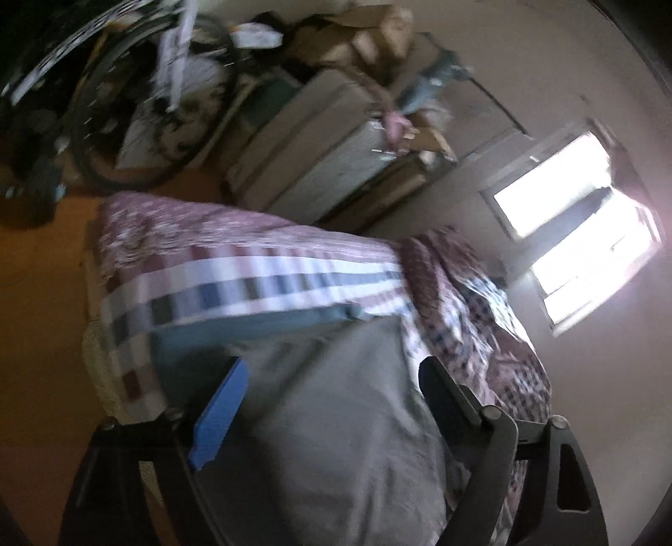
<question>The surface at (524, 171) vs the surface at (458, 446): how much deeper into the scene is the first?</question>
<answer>40.0 inches</answer>
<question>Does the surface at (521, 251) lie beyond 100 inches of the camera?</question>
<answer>no</answer>
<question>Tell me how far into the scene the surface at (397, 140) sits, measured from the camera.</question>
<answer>34.2 inches</answer>
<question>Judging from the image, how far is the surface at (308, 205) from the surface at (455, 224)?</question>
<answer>32.6 inches</answer>
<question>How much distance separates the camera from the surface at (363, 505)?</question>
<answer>6.8 inches</answer>
